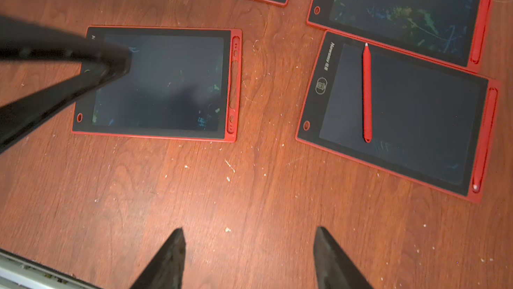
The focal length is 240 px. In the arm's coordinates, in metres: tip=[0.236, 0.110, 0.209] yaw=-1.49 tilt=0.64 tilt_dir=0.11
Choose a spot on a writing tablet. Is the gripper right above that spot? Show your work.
Writing tablet: at (433, 102)
Spot straight below the gripper: (259, 185)
Gap right in the image ≈ 0.219 m
Gap up in the image ≈ 0.096 m
Image right, in the arm's axes = (cos(yaw), sin(yaw)) = (cos(-1.49), sin(-1.49)) = (0.081, -0.997)
Image up, in the arm's axes = (-sin(yaw), cos(yaw)) = (0.997, 0.081)
Move = gap right × image right + gap up × image up = 0.219 × (0.081, -0.997) + 0.096 × (0.997, 0.081) = (0.113, -0.211) m
Goal = tip + move = (0.236, 0.110) + (0.113, -0.211) = (0.349, -0.101) m
Length of the move = √(0.113² + (-0.211)²) = 0.239 m
Lined up (within 0.02 m)? 0.239 ≥ 0.02, so no
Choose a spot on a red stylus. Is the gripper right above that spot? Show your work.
Red stylus: at (366, 51)
Spot straight below the gripper: (259, 185)
Gap right in the image ≈ 0.137 m
Gap up in the image ≈ 0.157 m
Image right, in the arm's axes = (cos(yaw), sin(yaw)) = (cos(-1.49), sin(-1.49)) = (0.081, -0.997)
Image up, in the arm's axes = (-sin(yaw), cos(yaw)) = (0.997, 0.081)
Move = gap right × image right + gap up × image up = 0.137 × (0.081, -0.997) + 0.157 × (0.997, 0.081) = (0.168, -0.124) m
Goal = tip + move = (0.236, 0.110) + (0.168, -0.124) = (0.404, -0.014) m
Length of the move = √(0.168² + (-0.124)²) = 0.209 m
Lined up (within 0.02 m)? 0.209 ≥ 0.02, so no
